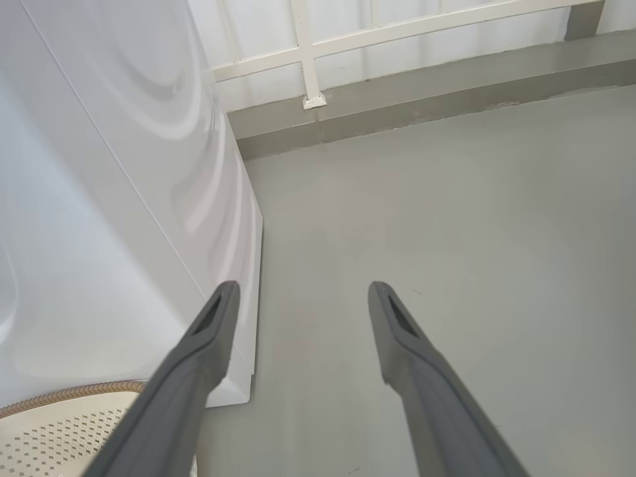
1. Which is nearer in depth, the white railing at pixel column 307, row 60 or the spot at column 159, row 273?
the spot at column 159, row 273
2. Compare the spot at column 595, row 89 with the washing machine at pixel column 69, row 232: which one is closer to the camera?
the washing machine at pixel column 69, row 232
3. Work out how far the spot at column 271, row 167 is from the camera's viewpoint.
1.051 metres
